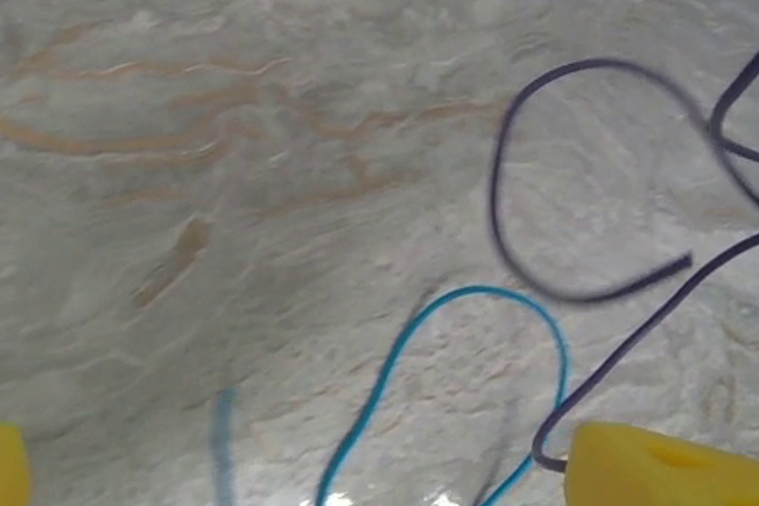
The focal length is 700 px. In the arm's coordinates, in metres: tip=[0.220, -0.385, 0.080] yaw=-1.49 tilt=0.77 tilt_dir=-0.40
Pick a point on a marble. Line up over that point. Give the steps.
Marble: pixel (114, 80)
Where the gripper would land: (178, 424)
Gap right in the picture ~ -0.018 m
Gap up in the picture ~ 0.074 m
Picture right, in the arm's axes = (cos(yaw), sin(yaw)) = (cos(-1.49), sin(-1.49)) = (0.081, -0.997)
Picture up, in the arm's axes = (-sin(yaw), cos(yaw)) = (0.997, 0.081)
Move = gap right * picture right + gap up * picture up = -0.018 * (0.081, -0.997) + 0.074 * (0.997, 0.081) = (0.072, 0.024) m
Target = tip + move = (0.220, -0.385) + (0.072, 0.024) = (0.292, -0.361) m
Length of the move = sqrt(0.072**2 + 0.024**2) = 0.076 m
Lined up before the move (within 0.02 m)? 0.076 >= 0.02, so no
